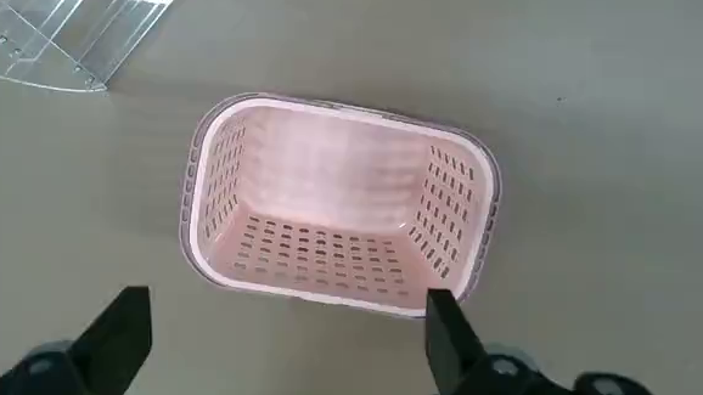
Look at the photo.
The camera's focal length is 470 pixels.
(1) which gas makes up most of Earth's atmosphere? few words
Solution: Nitrogen, about 78%
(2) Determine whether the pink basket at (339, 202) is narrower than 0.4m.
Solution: yep
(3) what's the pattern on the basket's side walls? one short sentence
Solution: The side walls have rows of small elongated slots.
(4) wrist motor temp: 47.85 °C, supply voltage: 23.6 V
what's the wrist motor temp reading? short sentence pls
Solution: The wrist motor temperature is 47.85 °C.
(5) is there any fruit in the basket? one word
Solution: No
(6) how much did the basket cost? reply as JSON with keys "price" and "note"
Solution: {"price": null, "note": "can't tell the price from a photo"}
